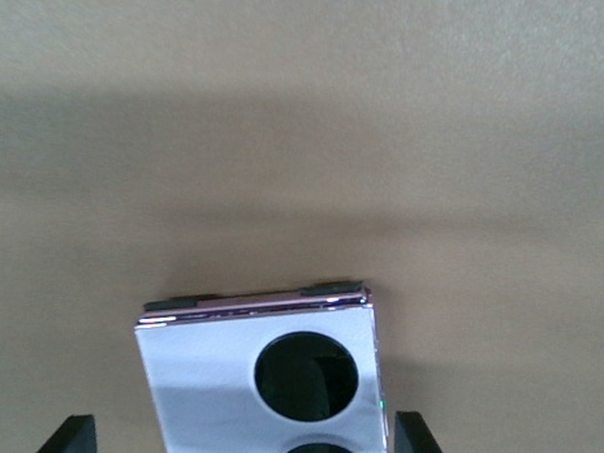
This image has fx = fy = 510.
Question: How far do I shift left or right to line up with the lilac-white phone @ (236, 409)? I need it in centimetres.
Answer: Left 0.4 cm.

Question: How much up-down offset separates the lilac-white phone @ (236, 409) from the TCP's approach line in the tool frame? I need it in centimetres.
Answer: Up 0.5 cm.

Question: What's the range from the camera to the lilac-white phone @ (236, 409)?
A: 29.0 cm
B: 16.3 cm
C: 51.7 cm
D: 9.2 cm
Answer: B

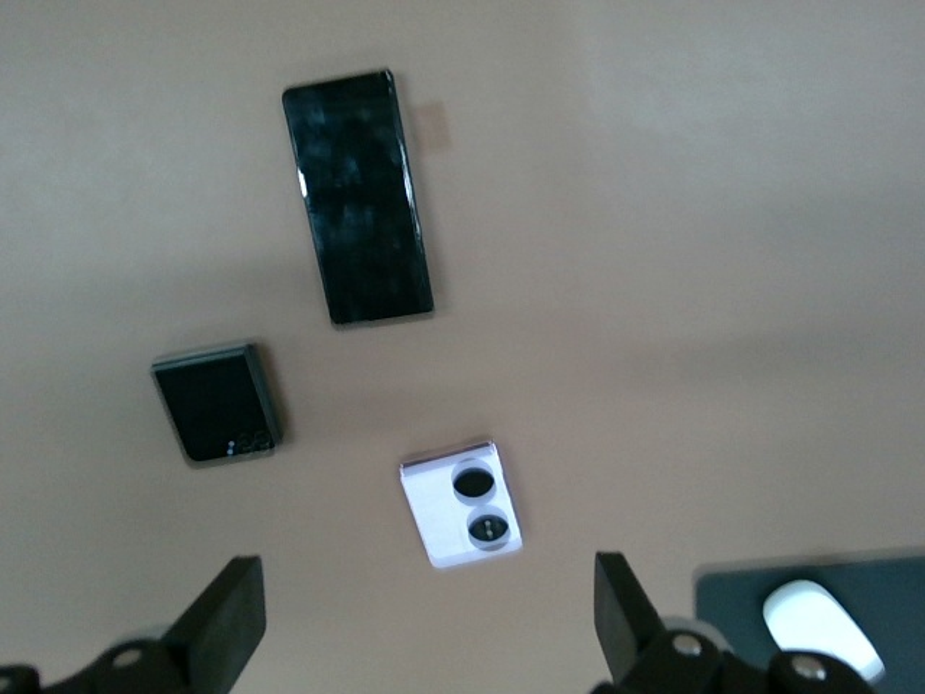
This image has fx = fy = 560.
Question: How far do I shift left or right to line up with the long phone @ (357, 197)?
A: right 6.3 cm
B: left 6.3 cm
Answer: B

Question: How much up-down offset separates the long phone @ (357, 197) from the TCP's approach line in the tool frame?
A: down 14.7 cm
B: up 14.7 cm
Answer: B

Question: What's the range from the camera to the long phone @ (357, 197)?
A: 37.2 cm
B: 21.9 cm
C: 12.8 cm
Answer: A

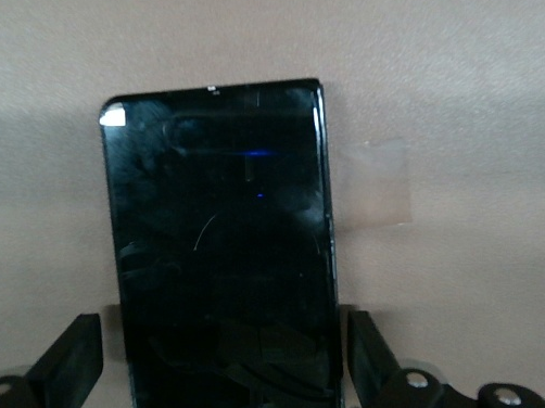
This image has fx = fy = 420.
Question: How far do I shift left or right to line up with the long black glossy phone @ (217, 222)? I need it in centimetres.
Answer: Left 0.1 cm.

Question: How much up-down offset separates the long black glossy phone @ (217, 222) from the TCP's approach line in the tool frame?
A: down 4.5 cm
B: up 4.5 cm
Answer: B

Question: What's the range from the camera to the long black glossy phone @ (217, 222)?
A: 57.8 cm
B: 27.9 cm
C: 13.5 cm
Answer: C

